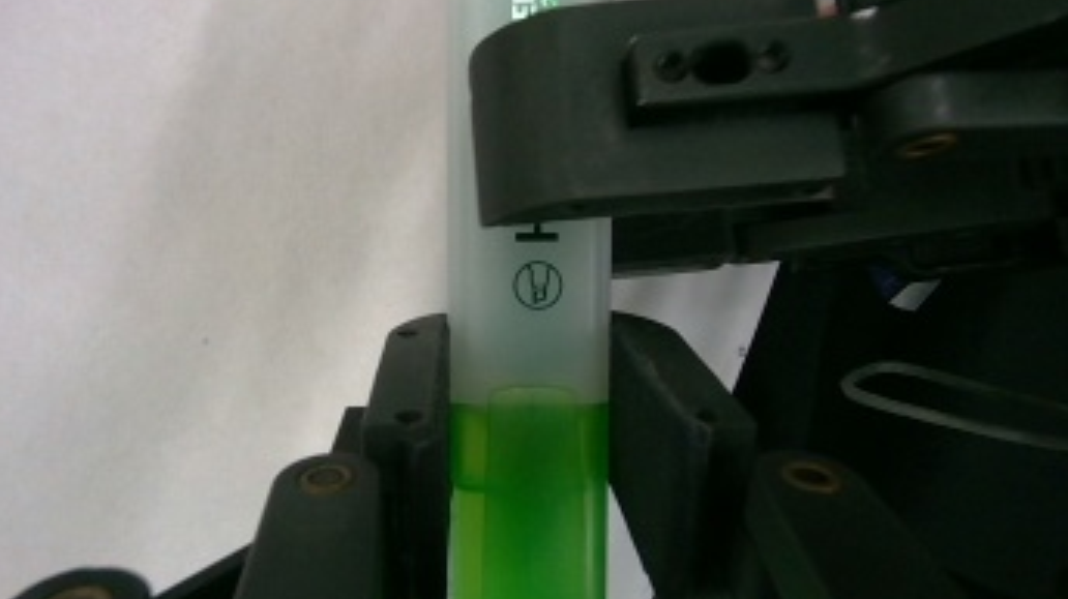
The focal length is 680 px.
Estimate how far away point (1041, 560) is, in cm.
23.9
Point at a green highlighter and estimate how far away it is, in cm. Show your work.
Location: (529, 271)
Edges: (451, 307), (606, 307)
Size in pixels = 606 - 451 = 155 px
True size ≈ 2.0 cm
Depth = focal length × true size / size in pixels = 680 × 2.0 / 155 = 8.8 cm
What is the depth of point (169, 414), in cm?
16.6
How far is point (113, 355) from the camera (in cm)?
16.2
